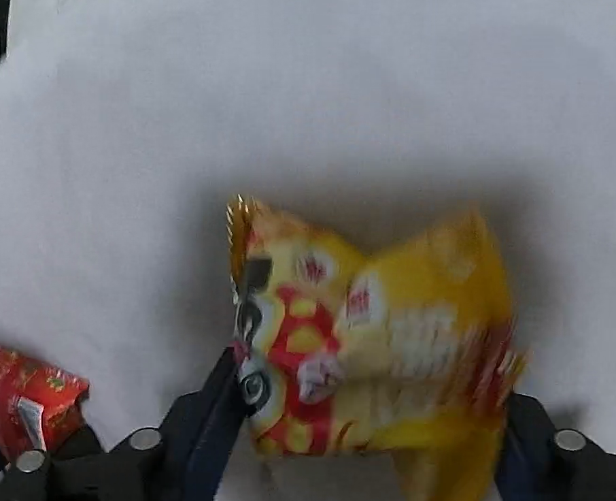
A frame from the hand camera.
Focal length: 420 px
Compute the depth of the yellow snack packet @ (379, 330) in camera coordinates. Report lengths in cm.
8.7 centimeters

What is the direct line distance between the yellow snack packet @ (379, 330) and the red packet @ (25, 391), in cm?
17.4 centimeters

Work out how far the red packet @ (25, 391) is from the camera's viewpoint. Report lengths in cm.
15.9 centimeters

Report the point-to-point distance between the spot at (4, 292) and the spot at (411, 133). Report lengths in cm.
20.3 centimeters

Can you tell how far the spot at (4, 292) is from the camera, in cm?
17.4 centimeters

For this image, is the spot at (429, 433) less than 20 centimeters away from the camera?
yes

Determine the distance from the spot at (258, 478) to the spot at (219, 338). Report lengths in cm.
6.6 centimeters

